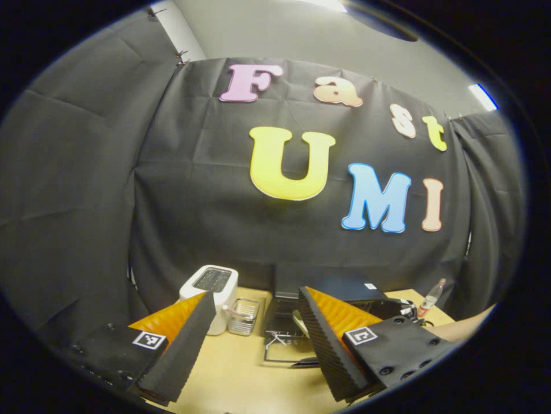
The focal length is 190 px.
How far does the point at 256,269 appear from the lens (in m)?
0.765

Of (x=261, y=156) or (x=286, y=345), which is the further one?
(x=261, y=156)

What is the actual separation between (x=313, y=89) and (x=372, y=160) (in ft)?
1.617

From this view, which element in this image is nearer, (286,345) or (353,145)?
(286,345)

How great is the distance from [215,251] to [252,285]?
254mm

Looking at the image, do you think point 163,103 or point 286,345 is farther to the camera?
point 163,103

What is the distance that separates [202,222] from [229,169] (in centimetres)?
27.9

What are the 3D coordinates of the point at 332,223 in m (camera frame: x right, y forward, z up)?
(0.242, 0.751, -0.080)

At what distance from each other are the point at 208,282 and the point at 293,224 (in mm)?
416

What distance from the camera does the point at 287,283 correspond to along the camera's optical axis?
0.484 meters

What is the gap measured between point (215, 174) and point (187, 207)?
0.202 m

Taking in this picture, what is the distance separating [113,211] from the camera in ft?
1.647

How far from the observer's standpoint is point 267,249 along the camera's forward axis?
751 millimetres

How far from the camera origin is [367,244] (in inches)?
29.86

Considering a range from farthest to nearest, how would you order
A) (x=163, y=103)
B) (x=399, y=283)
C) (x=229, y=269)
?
(x=399, y=283)
(x=163, y=103)
(x=229, y=269)

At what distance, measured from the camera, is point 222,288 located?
44.9cm

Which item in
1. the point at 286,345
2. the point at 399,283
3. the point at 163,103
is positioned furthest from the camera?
the point at 399,283

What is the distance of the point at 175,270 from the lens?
0.737 meters

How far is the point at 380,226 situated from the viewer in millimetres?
754

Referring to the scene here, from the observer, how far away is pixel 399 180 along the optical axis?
73.5cm

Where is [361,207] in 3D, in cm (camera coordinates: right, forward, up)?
(38.2, 74.5, 0.0)

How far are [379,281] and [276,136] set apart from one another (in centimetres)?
93.3

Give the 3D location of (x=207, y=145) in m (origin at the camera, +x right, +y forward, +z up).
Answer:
(-0.290, 0.722, 0.311)
